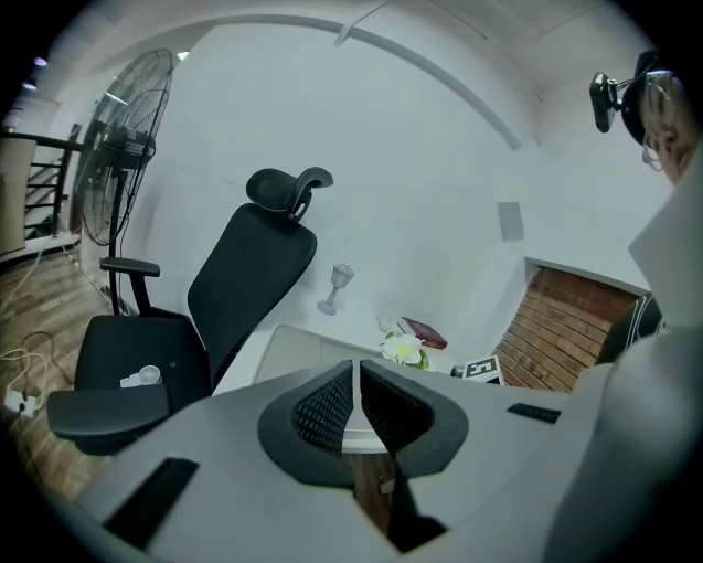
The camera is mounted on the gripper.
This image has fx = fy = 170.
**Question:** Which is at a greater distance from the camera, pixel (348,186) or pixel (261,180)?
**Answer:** pixel (348,186)

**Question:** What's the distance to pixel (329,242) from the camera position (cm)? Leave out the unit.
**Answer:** 67.2

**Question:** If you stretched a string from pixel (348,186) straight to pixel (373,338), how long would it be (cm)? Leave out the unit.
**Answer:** 59.5

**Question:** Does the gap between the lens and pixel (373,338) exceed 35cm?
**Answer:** yes

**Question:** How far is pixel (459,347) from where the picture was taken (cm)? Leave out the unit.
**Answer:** 83.0

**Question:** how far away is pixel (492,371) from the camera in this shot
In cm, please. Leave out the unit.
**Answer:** 18.4

